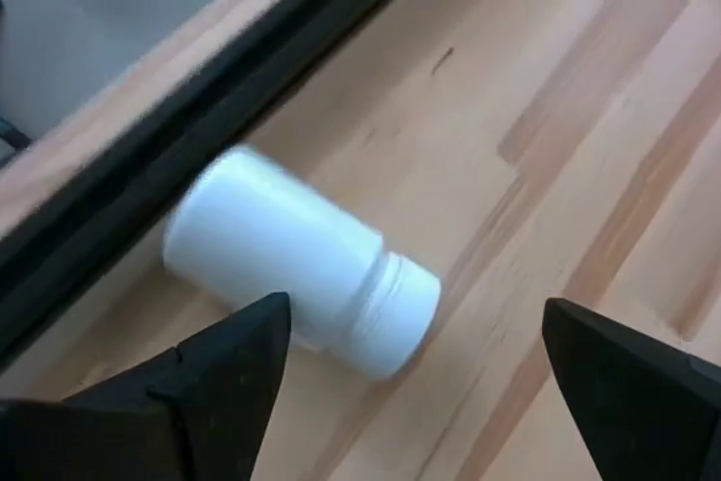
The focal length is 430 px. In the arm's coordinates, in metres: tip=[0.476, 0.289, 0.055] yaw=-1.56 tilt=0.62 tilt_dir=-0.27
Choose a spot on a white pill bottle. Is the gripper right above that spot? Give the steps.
White pill bottle: at (262, 239)
Where the gripper would land: (414, 322)
Gap right in the image ~ -0.042 m
Gap up in the image ~ 0.019 m
Image right, in the arm's axes = (cos(yaw), sin(yaw)) = (cos(-1.56), sin(-1.56)) = (0.011, -1.000)
Image up, in the arm's axes = (-sin(yaw), cos(yaw)) = (1.000, 0.011)
Move = gap right * image right + gap up * image up = -0.042 * (0.011, -1.000) + 0.019 * (1.000, 0.011) = (0.019, 0.042) m
New position = tip + move = (0.476, 0.289) + (0.019, 0.042) = (0.495, 0.331) m
Distance to move = sqrt(0.019**2 + 0.042**2) = 0.046 m
Lined up (within 0.02 m)? 0.046 >= 0.02, so no
